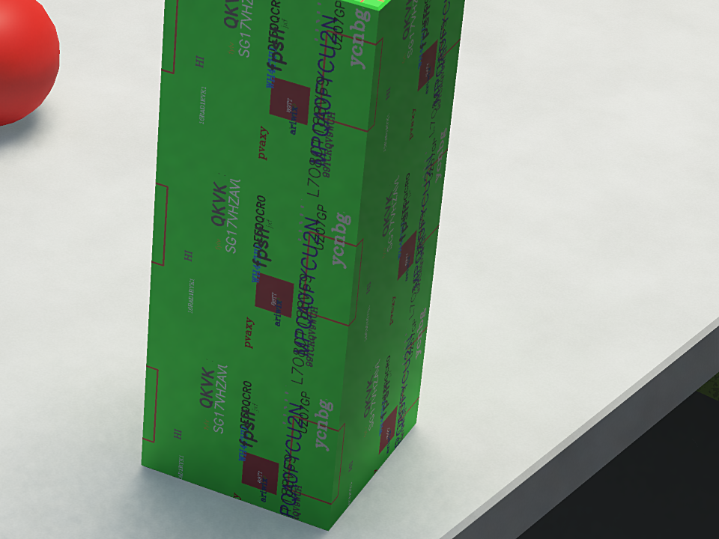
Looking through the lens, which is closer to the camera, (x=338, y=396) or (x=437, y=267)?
(x=338, y=396)

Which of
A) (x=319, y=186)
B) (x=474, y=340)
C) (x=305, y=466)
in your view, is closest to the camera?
(x=319, y=186)

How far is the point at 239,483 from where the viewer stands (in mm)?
960

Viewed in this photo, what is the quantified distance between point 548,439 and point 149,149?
24.8cm

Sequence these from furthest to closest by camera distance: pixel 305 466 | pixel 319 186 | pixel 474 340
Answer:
pixel 474 340 > pixel 305 466 > pixel 319 186

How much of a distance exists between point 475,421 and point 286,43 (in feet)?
0.681

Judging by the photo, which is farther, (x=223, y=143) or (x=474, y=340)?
(x=474, y=340)

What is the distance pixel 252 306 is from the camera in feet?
3.023

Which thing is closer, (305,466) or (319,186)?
(319,186)

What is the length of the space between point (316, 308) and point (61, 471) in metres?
0.123

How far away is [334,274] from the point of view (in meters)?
0.901

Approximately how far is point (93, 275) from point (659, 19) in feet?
1.175

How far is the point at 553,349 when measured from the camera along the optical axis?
1063mm

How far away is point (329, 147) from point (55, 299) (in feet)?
0.720

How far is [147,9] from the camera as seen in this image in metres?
1.275

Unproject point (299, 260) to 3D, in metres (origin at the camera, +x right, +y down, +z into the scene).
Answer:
(-0.020, -0.003, 0.904)

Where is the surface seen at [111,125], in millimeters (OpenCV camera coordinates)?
(-106, -62, 1181)

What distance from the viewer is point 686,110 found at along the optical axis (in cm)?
123.6

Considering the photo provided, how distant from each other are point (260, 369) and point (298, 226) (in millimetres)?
61

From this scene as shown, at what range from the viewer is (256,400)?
3.083 ft

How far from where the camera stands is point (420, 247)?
955mm

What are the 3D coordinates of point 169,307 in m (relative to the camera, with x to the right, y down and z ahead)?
(-0.064, 0.013, 0.937)

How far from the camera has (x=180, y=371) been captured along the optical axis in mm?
948
